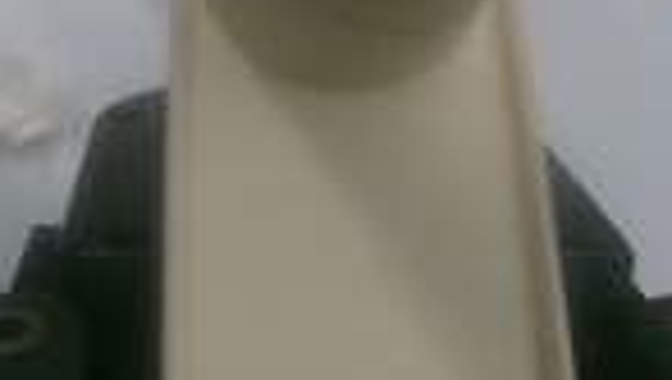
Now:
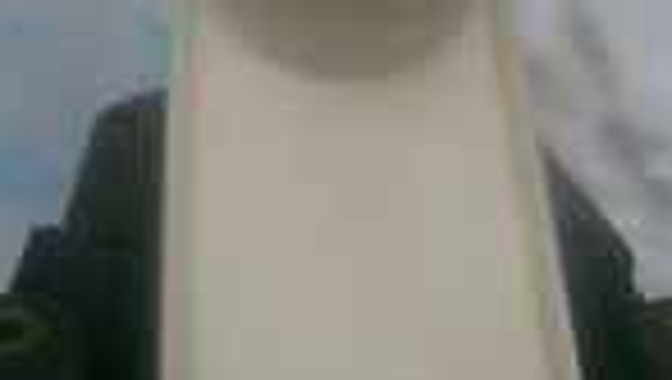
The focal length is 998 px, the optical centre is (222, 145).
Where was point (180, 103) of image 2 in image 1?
moved
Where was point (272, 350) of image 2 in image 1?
moved
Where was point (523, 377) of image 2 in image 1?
moved
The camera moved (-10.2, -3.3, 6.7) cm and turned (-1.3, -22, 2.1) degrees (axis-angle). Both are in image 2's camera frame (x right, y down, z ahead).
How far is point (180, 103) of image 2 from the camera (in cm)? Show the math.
Match in image 1: it moved, so can't triangulate
Depth by eye ~ 8.7 cm
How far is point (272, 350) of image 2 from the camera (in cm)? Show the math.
Match in image 1: it moved, so can't triangulate
Depth by eye ~ 7.5 cm
